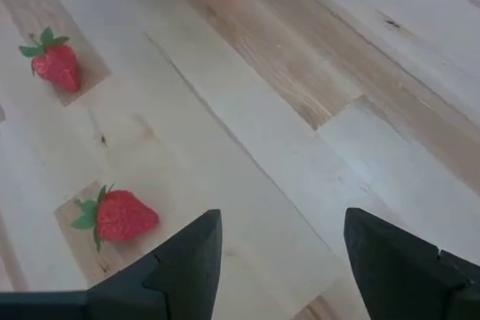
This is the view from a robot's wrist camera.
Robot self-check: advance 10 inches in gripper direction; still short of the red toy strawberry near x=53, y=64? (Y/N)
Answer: N.
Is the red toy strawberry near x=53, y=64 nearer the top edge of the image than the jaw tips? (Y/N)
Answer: Y.
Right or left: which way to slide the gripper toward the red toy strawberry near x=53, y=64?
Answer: left
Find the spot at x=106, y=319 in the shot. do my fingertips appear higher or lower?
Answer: Higher.
